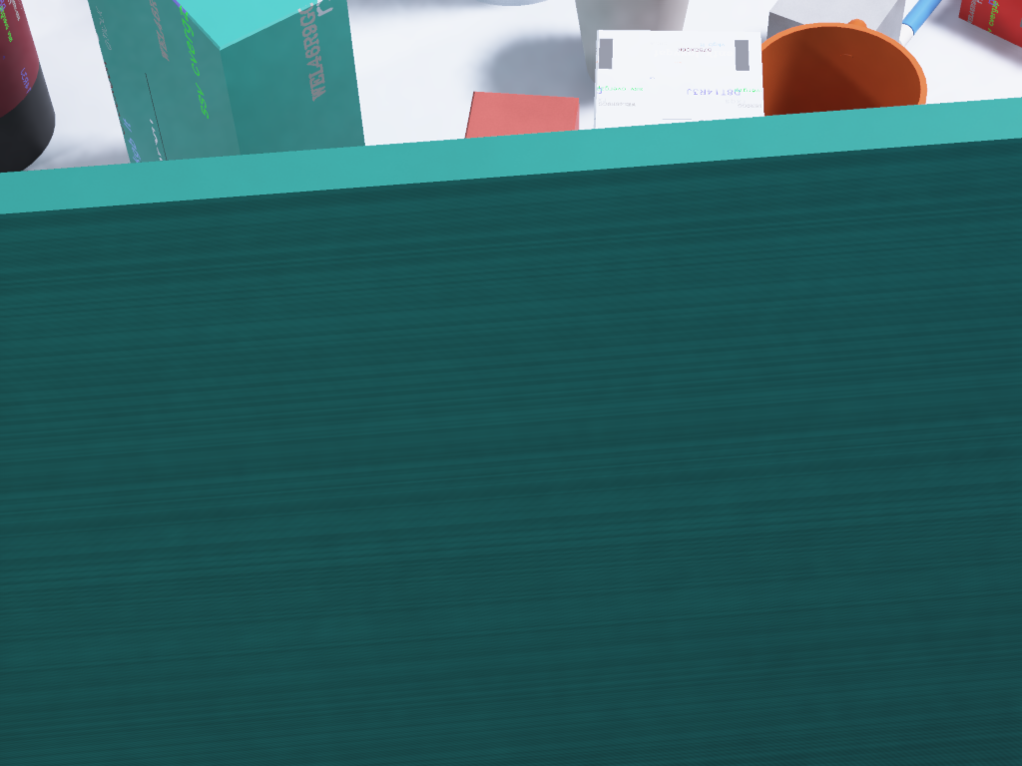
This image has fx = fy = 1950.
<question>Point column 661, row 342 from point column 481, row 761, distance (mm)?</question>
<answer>347 mm</answer>
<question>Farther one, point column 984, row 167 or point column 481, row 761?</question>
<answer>point column 481, row 761</answer>
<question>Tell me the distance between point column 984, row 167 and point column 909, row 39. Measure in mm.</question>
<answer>373 mm</answer>
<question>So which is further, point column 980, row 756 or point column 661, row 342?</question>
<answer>point column 980, row 756</answer>
